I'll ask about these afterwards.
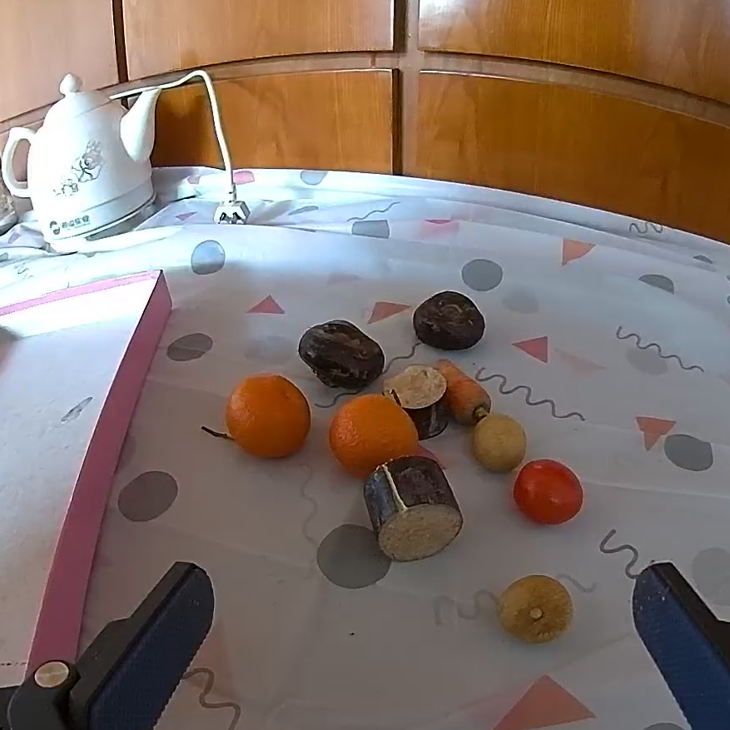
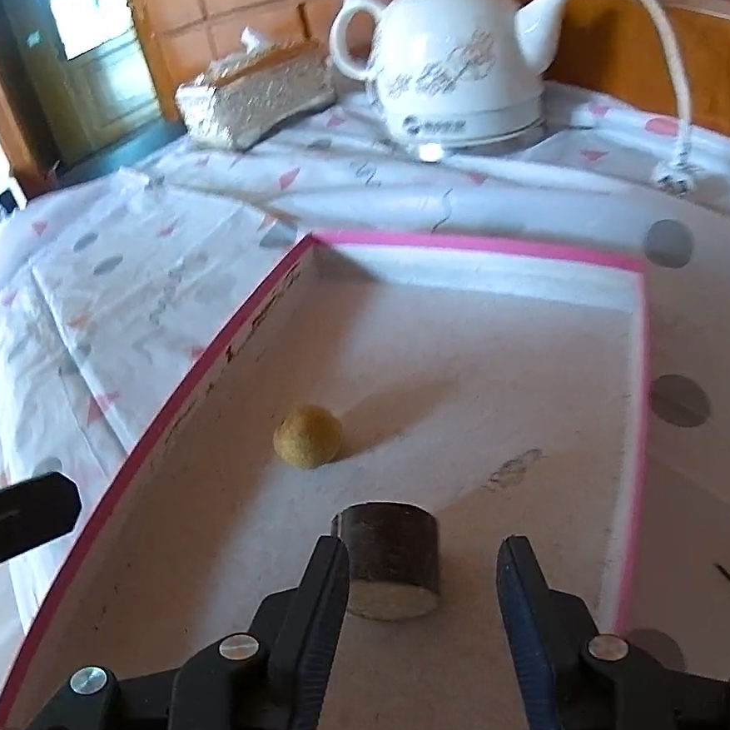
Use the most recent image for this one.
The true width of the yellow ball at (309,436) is 1.1 inches.
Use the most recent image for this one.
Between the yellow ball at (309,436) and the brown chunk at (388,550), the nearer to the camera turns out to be the brown chunk.
